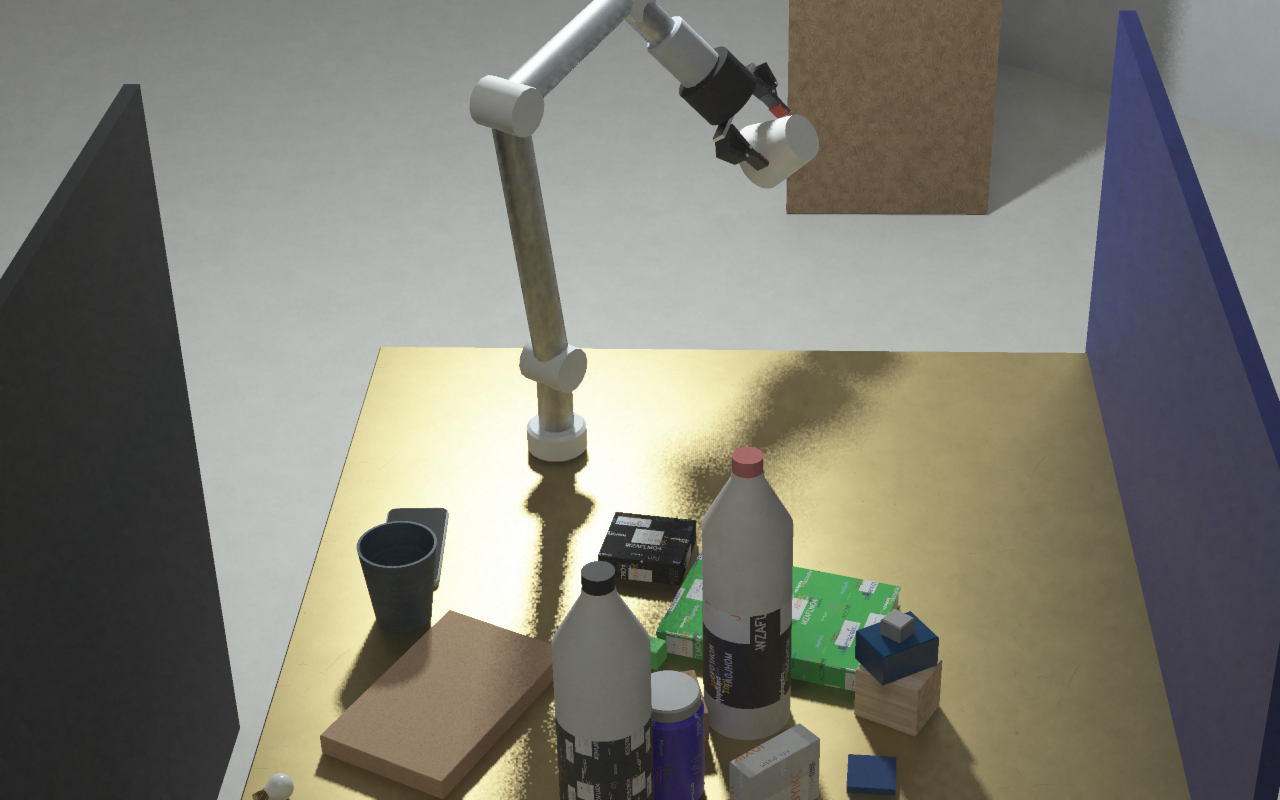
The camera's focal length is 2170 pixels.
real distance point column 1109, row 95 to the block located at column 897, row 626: 3.20m
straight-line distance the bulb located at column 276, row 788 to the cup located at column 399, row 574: 0.28m
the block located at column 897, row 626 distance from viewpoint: 2.13m
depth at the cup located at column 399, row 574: 2.27m
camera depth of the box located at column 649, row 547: 2.40m
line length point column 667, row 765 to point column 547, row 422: 0.64m
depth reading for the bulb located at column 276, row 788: 2.09m
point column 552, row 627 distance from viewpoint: 2.33m
